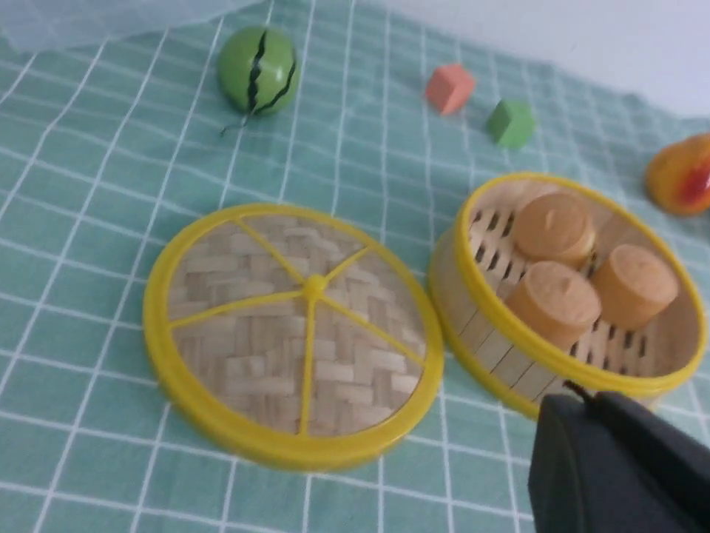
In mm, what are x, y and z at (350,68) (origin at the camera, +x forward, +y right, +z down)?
(769, -6, -227)

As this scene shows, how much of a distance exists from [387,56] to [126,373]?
0.547m

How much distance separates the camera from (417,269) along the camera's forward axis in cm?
57.3

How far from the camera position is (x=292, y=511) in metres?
0.394

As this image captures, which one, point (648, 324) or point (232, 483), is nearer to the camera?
point (232, 483)

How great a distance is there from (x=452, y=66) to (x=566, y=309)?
0.389 meters

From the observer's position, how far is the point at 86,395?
398 mm

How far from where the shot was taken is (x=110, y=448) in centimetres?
38.2

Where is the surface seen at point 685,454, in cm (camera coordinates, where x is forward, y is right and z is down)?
(9.6, 4.6, 2.6)

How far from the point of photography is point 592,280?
1.836ft

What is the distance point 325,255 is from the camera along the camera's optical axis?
506 millimetres

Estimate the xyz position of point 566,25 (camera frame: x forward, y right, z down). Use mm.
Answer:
(895, 276, -314)

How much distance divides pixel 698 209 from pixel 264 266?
0.523m

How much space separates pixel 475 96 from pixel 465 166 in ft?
0.496

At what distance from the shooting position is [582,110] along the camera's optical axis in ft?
2.892

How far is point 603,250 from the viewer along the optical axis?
0.594 meters

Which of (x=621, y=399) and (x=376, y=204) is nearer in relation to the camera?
(x=621, y=399)

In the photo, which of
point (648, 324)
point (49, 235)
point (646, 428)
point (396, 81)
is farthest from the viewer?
point (396, 81)

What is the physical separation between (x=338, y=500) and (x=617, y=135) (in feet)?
2.118

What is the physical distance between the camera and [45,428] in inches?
14.81

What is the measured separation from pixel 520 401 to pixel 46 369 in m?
0.327

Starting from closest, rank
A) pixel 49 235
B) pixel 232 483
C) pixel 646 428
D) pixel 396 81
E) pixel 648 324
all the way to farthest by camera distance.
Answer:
pixel 646 428
pixel 232 483
pixel 49 235
pixel 648 324
pixel 396 81

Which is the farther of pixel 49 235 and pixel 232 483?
pixel 49 235
